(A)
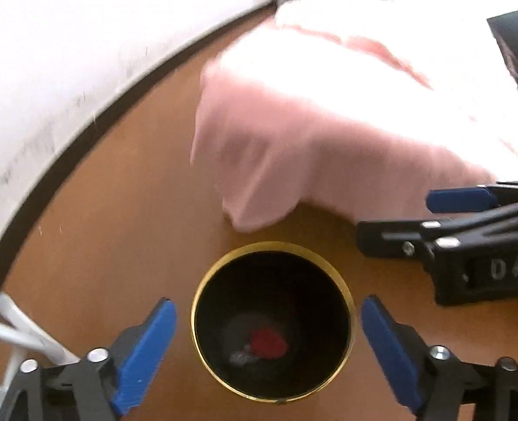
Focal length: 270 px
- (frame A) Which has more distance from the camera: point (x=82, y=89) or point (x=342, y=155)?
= point (x=82, y=89)
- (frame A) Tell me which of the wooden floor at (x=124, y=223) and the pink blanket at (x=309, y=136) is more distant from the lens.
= wooden floor
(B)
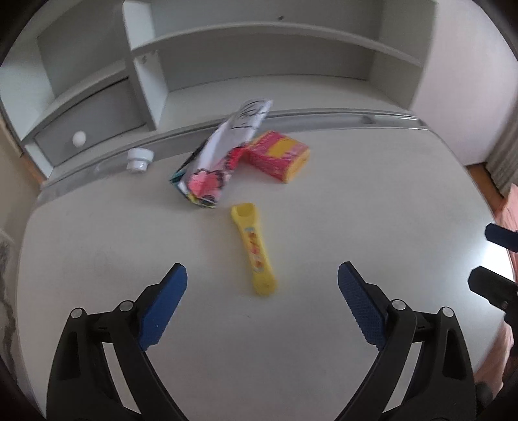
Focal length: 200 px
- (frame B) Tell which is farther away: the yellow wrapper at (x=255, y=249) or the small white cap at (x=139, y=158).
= small white cap
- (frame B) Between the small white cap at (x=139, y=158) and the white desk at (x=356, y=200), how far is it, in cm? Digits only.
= 21.9
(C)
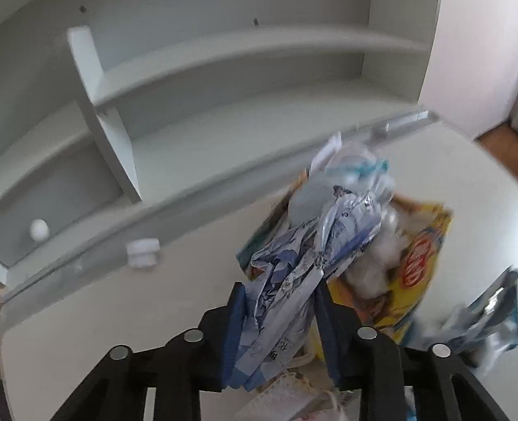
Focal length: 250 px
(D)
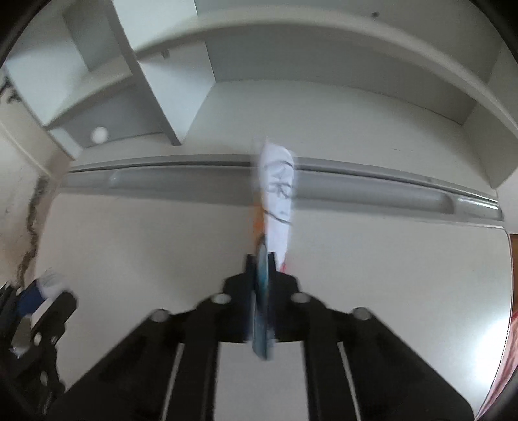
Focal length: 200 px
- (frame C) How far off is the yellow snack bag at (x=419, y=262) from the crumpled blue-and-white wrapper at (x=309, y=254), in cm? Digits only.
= 6.5
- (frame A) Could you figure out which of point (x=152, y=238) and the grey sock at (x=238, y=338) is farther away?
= point (x=152, y=238)
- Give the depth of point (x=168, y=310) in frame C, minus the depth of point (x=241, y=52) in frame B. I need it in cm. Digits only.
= -10.7
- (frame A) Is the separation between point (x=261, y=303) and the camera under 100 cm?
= Yep
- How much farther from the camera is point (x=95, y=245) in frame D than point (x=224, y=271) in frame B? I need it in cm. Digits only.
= 2.7
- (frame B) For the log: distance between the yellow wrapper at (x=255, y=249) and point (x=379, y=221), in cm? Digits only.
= 11.6
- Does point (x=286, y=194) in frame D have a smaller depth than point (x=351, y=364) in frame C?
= Nope
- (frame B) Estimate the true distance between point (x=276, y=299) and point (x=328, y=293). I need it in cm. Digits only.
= 3.8
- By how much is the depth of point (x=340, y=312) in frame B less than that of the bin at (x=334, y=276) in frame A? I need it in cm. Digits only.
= 28.8
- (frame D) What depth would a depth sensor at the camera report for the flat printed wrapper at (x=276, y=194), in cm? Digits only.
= 13.0
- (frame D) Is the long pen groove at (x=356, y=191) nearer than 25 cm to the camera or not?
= Yep
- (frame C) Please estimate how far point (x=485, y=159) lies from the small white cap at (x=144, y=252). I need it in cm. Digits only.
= 48.3
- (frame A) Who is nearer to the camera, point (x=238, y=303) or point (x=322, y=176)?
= point (x=322, y=176)
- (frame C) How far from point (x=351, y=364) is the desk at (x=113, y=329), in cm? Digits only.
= 19.1
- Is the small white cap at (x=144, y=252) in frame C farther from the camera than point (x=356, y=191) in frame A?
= Nope
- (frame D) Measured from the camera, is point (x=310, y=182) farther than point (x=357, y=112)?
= Nope
